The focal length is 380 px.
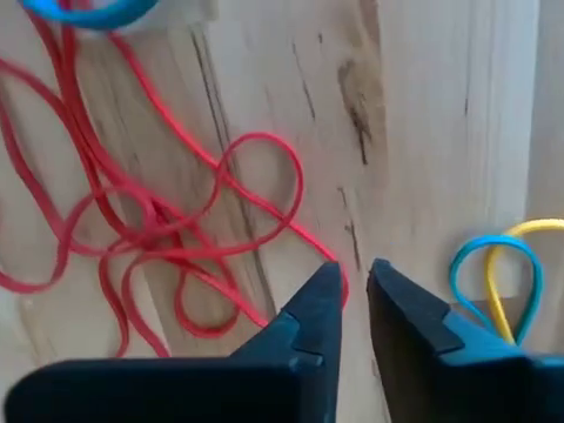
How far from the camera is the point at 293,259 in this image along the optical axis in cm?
12.8

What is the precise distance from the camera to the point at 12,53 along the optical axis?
0.115 m

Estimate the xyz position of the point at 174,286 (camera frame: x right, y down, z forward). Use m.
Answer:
(-0.037, 0.026, 0.137)

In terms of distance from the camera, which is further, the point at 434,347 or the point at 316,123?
the point at 316,123

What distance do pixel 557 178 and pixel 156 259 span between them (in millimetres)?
132

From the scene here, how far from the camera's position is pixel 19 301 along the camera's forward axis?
5.76 inches

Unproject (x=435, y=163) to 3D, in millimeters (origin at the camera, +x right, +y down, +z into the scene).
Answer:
(47, -15, 112)

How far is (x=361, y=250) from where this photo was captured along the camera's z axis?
0.125m

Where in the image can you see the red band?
[317, 244]

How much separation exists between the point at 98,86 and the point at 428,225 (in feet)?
0.355

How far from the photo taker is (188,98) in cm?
11.4

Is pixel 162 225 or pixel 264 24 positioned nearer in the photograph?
pixel 264 24

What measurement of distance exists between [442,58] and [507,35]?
0.018 m

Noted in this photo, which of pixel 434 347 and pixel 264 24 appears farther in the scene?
pixel 264 24

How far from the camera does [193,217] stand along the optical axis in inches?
5.00

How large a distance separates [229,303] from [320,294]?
0.065m

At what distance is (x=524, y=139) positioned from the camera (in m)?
0.106

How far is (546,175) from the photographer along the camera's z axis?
0.357ft
